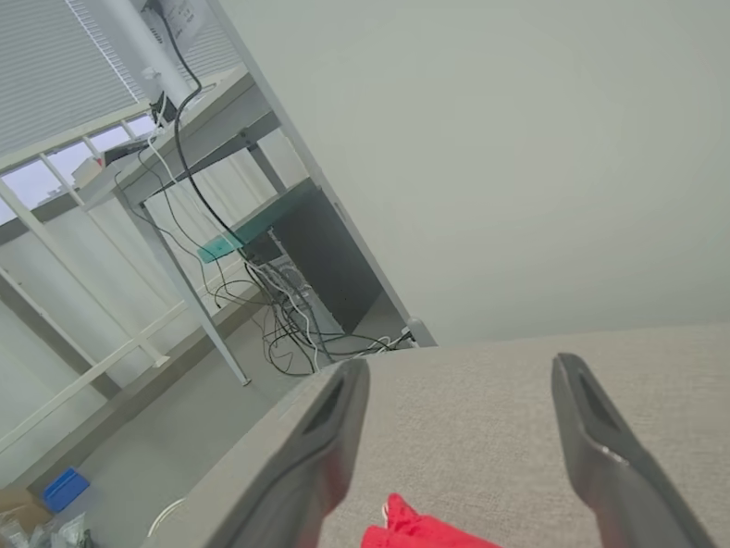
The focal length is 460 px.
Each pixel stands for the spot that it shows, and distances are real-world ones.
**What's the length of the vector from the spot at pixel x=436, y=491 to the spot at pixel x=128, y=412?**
2245 mm

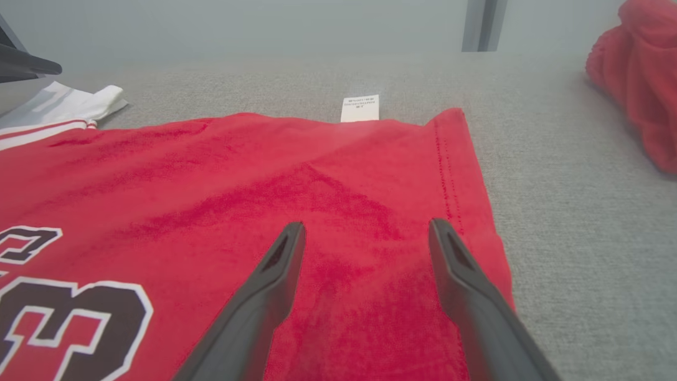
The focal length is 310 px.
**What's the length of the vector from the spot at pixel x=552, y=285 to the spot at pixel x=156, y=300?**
162 mm

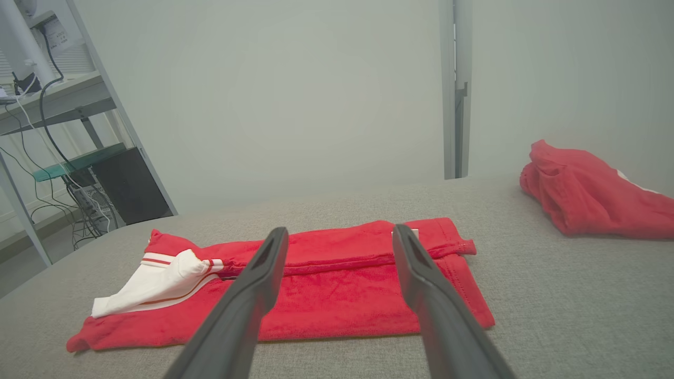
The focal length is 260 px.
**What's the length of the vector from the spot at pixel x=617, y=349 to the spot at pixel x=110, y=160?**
2028 mm

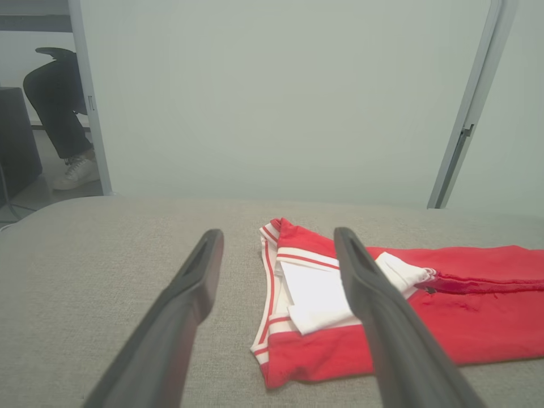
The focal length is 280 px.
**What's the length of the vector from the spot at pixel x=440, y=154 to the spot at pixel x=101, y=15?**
936 mm

